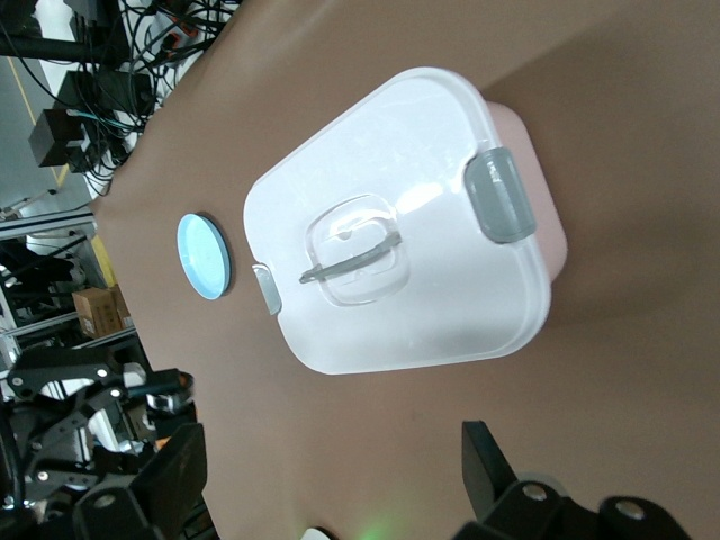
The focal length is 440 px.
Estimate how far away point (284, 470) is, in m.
0.956
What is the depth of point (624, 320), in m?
0.414
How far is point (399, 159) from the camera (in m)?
0.351
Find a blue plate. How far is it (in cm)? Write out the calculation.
Location: (204, 253)
Endpoints: (190, 213), (218, 298)
Span in pixels = √((218 − 190)² + (298 − 213)²) = 89 px
Actual span ≈ 18.3 cm
Depth = focal length × actual span ÷ span in pixels = 440 × 18.3 ÷ 89 = 90.5 cm
